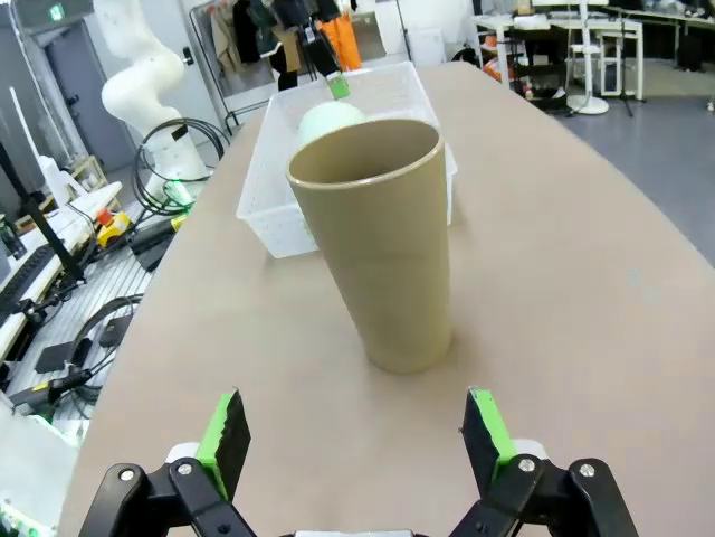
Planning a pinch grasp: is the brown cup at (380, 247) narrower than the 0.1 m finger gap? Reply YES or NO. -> YES.
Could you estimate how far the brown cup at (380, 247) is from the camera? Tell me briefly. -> Maybe 0.199 m.
